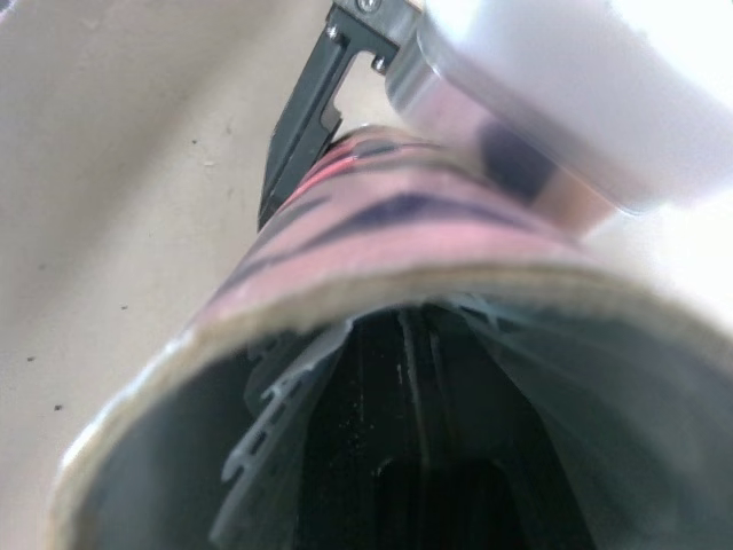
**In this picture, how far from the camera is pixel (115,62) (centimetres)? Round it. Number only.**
17

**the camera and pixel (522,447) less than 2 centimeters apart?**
No.

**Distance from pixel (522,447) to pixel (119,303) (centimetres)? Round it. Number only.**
14

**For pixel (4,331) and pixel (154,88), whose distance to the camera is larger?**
pixel (154,88)

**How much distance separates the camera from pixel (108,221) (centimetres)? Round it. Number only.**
16

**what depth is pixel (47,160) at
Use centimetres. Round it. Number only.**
15

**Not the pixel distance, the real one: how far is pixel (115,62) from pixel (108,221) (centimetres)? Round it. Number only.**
6

